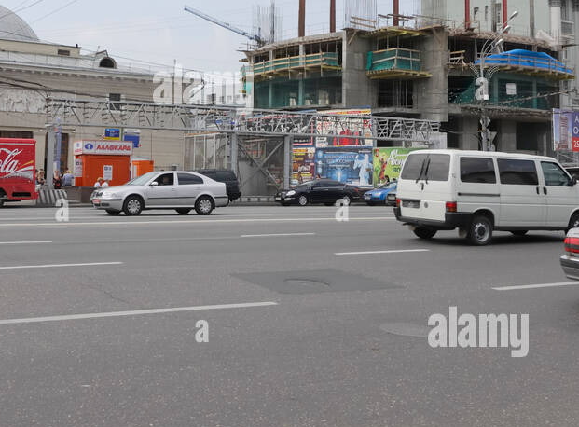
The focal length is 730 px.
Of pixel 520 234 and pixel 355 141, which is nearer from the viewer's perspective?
pixel 520 234

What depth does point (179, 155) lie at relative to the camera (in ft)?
169

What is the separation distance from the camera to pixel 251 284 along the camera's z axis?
30.3ft

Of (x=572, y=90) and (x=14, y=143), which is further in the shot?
(x=572, y=90)

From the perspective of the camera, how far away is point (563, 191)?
53.1 ft

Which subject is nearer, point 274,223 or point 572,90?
point 274,223

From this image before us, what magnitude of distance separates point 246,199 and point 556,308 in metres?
28.9

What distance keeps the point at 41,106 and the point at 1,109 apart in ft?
8.65

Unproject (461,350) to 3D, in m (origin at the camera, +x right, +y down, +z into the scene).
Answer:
(1.45, 1.15, 6.62)

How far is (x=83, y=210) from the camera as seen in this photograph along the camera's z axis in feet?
85.8

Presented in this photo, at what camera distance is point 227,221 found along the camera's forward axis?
19.2 metres

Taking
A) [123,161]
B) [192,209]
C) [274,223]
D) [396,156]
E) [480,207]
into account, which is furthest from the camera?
[396,156]

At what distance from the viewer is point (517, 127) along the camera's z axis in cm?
6630

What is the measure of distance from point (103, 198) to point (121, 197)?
0.64m

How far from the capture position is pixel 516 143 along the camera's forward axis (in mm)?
66236

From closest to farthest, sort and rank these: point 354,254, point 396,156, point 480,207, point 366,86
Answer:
point 354,254
point 480,207
point 396,156
point 366,86

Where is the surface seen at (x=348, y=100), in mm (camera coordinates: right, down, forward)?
(4790, -9443, 60550)

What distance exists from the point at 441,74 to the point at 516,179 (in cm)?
4615

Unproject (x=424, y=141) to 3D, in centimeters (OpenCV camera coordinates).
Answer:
(791, -436, 4411)

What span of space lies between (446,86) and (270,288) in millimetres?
53800

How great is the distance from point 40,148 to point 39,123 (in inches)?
99.4

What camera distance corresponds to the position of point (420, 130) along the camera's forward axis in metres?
44.8

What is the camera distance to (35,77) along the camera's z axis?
154 ft
